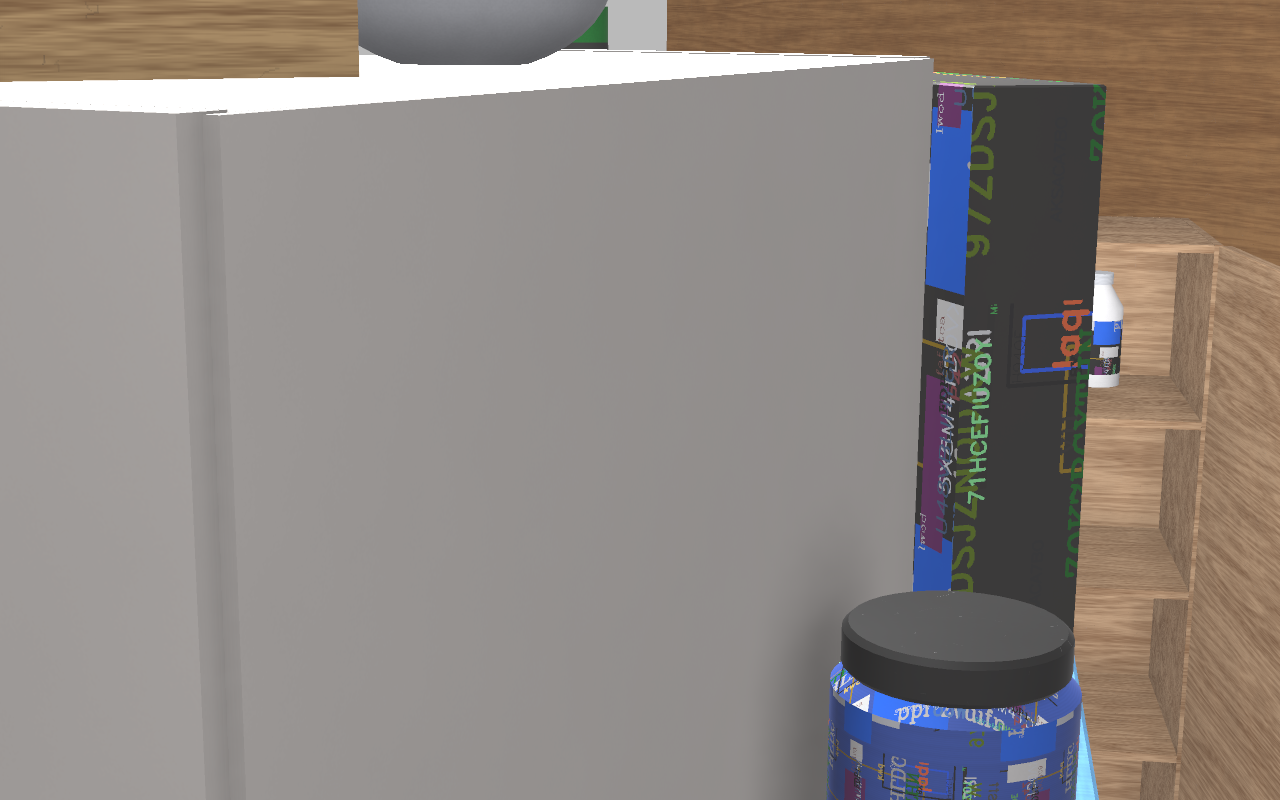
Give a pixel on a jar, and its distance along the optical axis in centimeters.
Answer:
(953, 701), 55.6 centimeters

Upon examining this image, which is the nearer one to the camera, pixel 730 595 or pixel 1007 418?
pixel 730 595

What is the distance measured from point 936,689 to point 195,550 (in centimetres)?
30.0

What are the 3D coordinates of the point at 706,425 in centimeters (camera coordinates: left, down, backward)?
(-1.8, 0.7, -50.3)

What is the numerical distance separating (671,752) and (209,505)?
21.9 cm

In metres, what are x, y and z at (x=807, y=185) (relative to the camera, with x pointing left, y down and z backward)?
(-0.050, -0.065, -0.556)

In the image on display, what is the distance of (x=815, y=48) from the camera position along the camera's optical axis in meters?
5.675

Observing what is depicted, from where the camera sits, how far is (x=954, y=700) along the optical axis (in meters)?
0.556

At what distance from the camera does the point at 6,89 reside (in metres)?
0.381

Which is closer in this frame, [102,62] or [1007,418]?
[102,62]

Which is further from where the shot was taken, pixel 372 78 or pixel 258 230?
pixel 372 78

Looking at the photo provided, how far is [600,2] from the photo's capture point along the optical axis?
21.58 inches

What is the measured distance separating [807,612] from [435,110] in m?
0.281

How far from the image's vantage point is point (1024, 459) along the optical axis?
2.337 ft

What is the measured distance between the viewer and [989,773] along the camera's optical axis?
0.557 metres

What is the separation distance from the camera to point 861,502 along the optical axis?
636mm

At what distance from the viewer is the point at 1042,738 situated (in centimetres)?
56.1

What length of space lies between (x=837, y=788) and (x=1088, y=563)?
1.630 metres
